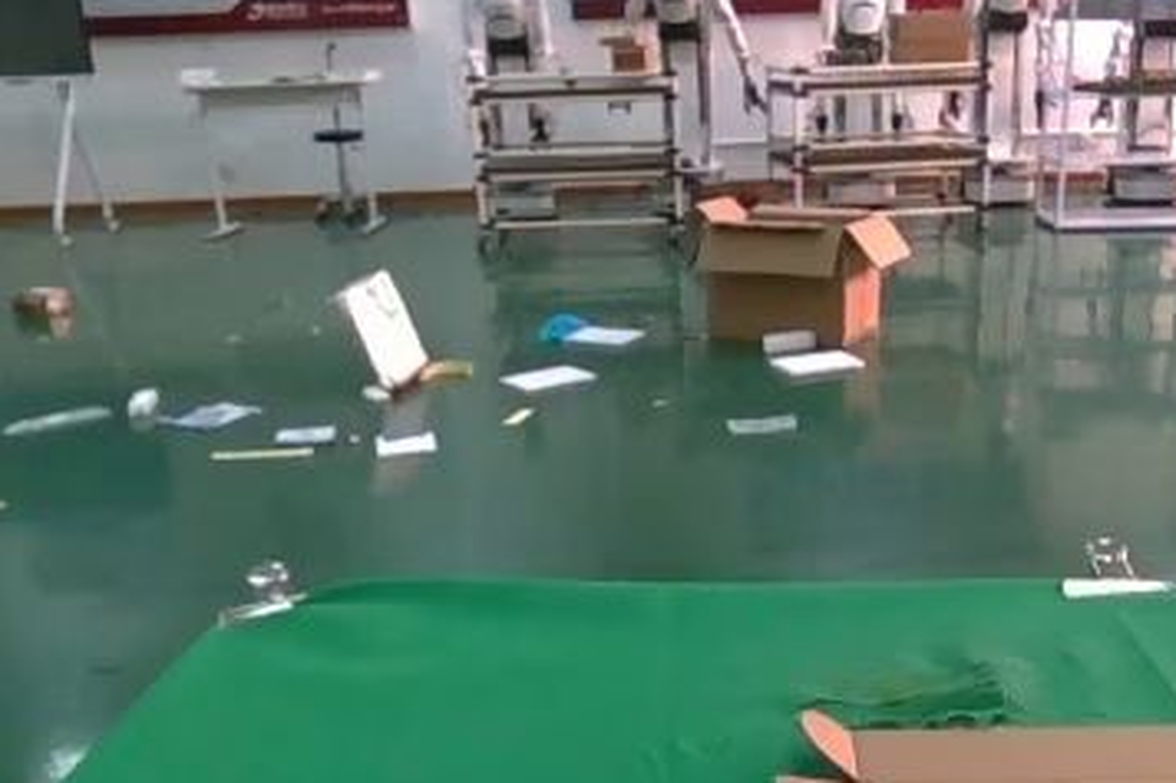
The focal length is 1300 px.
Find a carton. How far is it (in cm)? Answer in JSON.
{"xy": [784, 269], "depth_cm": 401.3}
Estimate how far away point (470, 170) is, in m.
5.461
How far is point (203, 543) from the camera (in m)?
2.655
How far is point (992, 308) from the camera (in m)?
4.192
